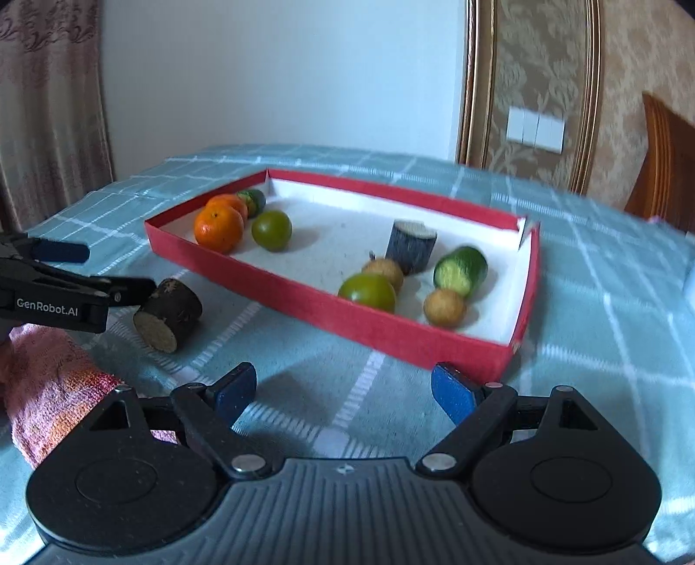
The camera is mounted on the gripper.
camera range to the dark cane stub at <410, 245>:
23.3 cm.
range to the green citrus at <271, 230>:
25.6 cm.
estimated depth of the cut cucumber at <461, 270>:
20.5 cm.
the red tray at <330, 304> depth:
17.2 cm.
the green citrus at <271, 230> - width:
3.4 cm.
